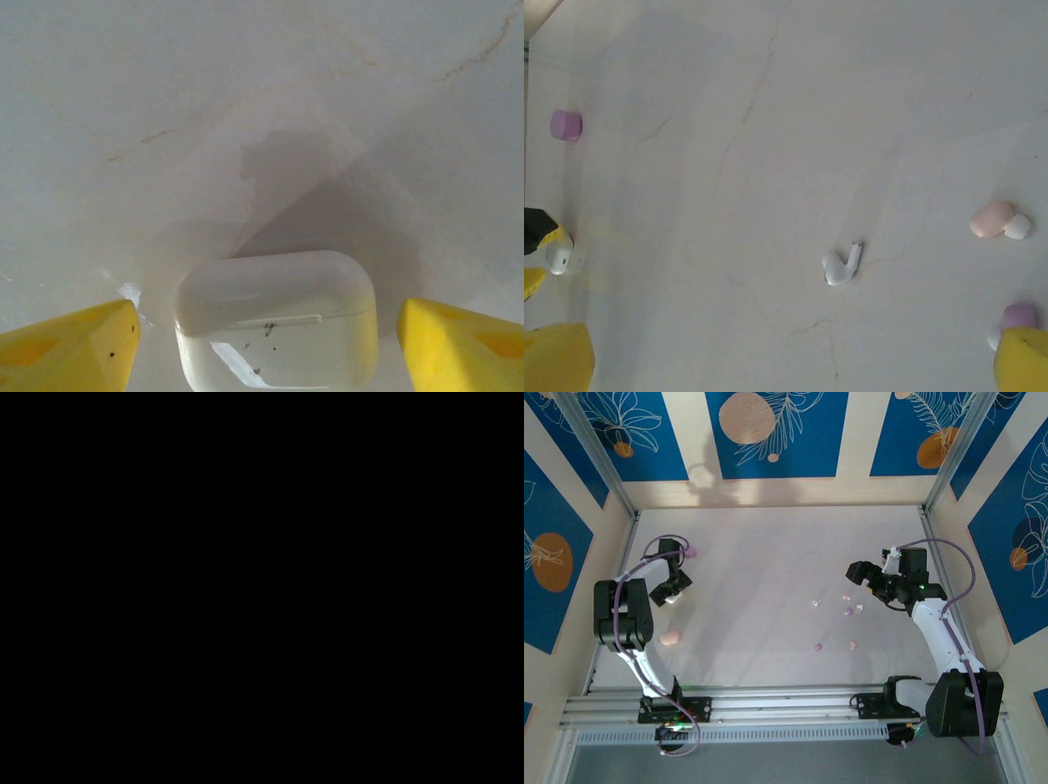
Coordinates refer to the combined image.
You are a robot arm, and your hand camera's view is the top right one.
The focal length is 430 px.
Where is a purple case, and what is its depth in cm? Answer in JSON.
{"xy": [565, 125], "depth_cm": 58.1}
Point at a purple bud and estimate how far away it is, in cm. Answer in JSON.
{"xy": [1020, 315], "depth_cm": 19.9}
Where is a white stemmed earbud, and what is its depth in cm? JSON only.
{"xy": [840, 263], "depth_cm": 27.7}
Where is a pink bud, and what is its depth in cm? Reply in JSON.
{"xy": [990, 219], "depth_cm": 21.0}
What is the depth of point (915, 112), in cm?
25.3
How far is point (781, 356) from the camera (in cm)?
31.3
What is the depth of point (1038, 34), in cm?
21.1
